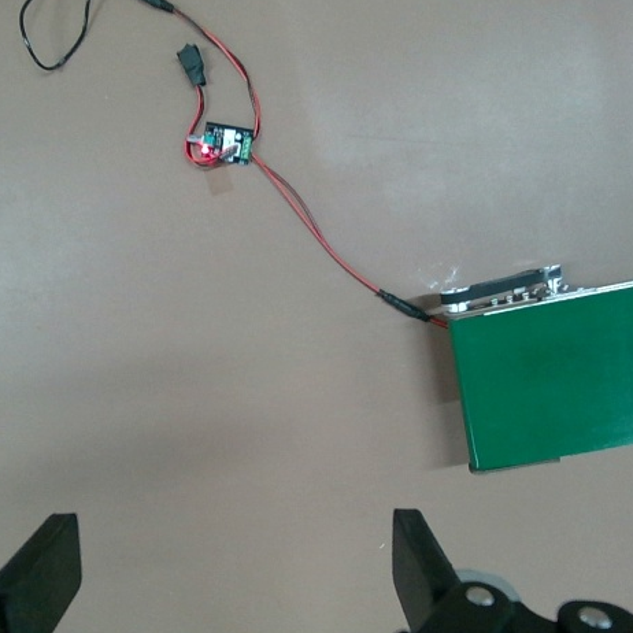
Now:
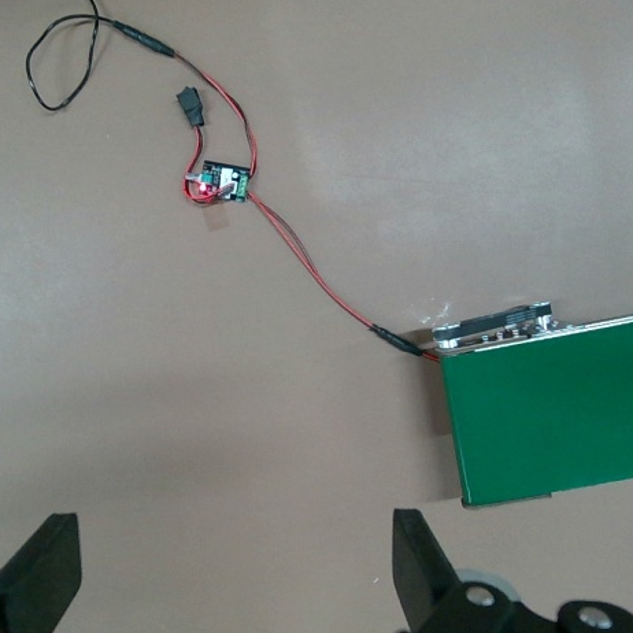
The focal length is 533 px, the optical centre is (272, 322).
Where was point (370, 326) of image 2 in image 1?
[377, 292]
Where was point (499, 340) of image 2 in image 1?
[509, 303]
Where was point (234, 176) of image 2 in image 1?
[238, 137]
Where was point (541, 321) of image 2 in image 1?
[552, 284]
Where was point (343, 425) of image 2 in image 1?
[349, 392]
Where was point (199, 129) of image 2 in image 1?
[200, 89]
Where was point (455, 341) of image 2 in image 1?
[464, 305]
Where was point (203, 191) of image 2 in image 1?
[205, 153]
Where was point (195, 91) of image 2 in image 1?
[196, 48]
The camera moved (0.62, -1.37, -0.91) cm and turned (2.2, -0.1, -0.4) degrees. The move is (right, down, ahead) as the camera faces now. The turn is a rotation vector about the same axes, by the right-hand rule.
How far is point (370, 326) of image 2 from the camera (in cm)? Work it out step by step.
Match in image 1: (377, 292)
Lens distortion: small
Without the rotation = (377, 292) rotated by (-2.2, 0.1, 0.4) degrees = (378, 313)
Shift in y = 313 − 326 = -13 px
Pixels from centre = 313 − 322 = -9 px
Depth = (focal length × move down − pixels from centre × move ahead) / shift = (533 × (-1.37) − (-9) × (-0.91)) / (-13) = (-730.21 − 8.19) / (-13) = -738.4 / (-13) = 56.8 cm
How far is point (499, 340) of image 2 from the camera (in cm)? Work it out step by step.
Match in image 1: (509, 303)
Lens distortion: small
Without the rotation = (509, 303) rotated by (-2.2, 0.1, 0.4) degrees = (510, 325)
Shift in y = 325 − 340 = -15 px
Pixels from centre = 325 − 322 = 3 px
Depth = (focal length × move down − pixels from centre × move ahead) / shift = (533 × (-1.37) − 3 × (-0.91)) / (-15) = (-730.21 − (-2.73)) / (-15) = -727.48 / (-15) = 48.5 cm
